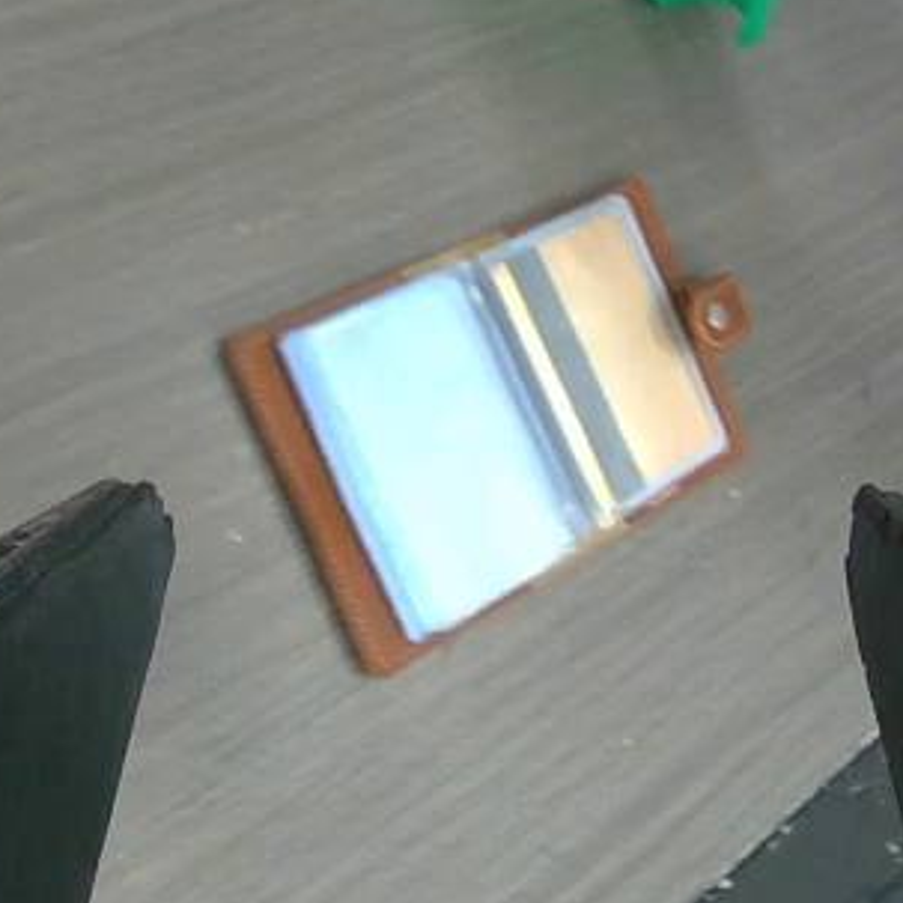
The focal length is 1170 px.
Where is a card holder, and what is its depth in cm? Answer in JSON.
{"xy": [505, 400], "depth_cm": 35.6}
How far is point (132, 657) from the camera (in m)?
0.135
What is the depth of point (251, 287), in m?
0.329
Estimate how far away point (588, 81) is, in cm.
40.1
